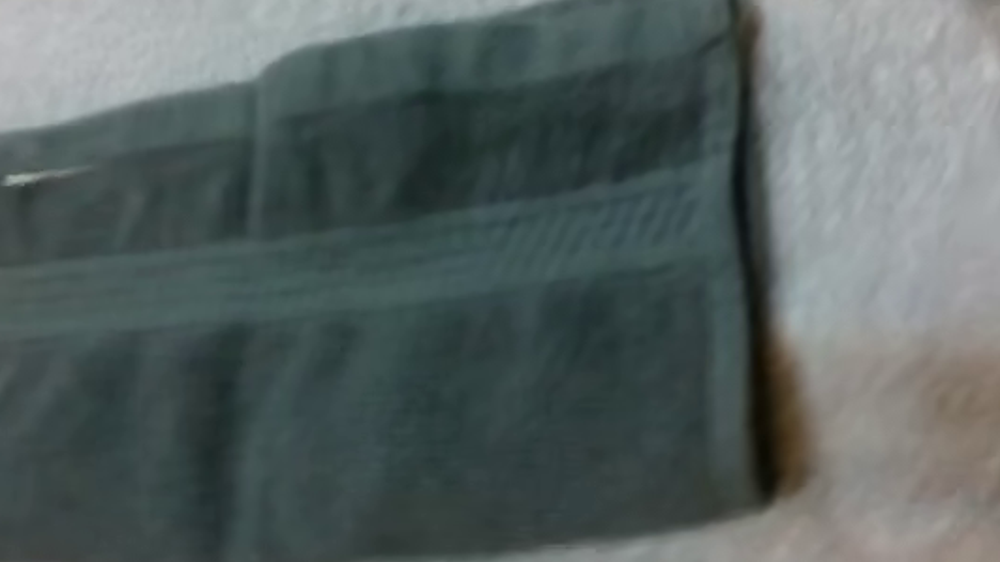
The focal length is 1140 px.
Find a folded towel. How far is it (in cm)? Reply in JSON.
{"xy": [408, 373], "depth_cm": 31.0}
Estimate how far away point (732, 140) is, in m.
0.279
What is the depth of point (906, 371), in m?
0.263
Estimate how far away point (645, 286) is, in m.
0.286
